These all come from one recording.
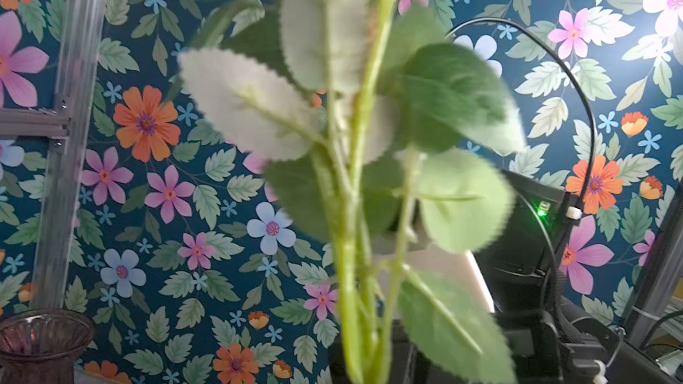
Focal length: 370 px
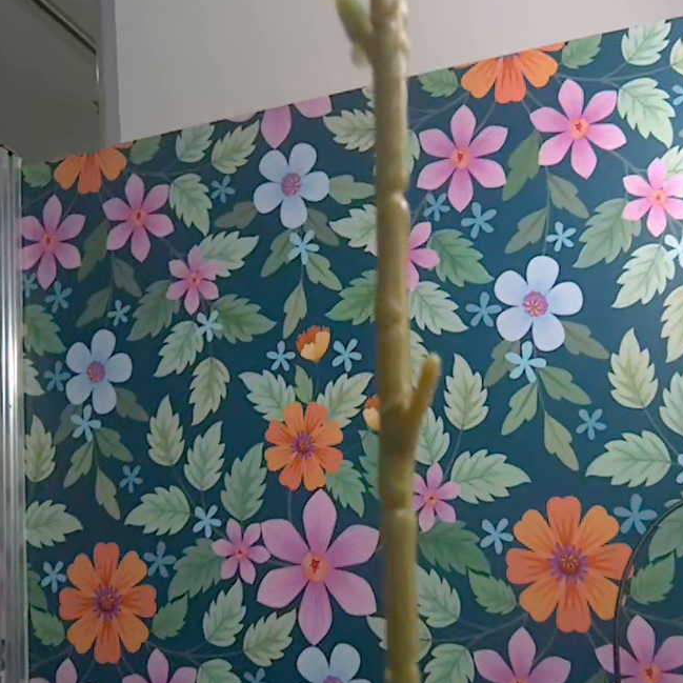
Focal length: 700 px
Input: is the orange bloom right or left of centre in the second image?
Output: right
